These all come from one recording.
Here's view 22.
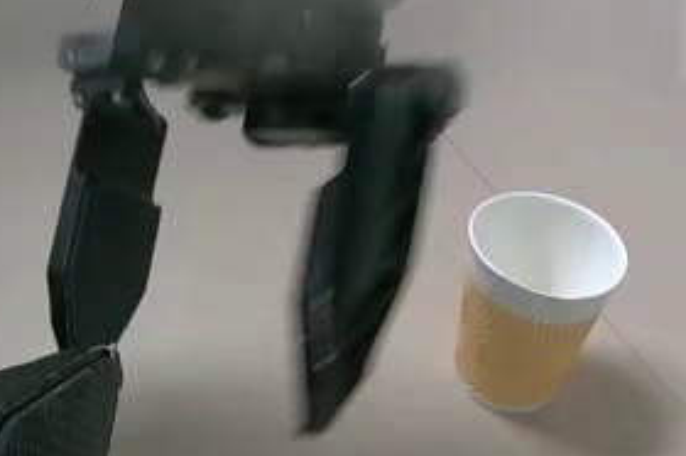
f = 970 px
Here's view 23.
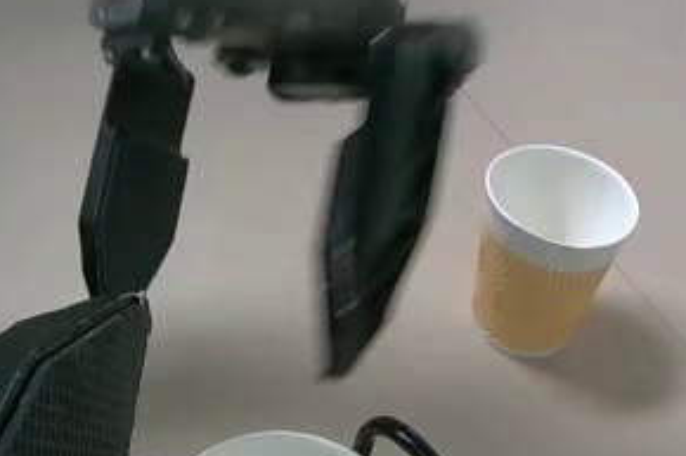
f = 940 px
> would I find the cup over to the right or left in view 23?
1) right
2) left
1) right
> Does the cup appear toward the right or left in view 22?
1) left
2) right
2) right
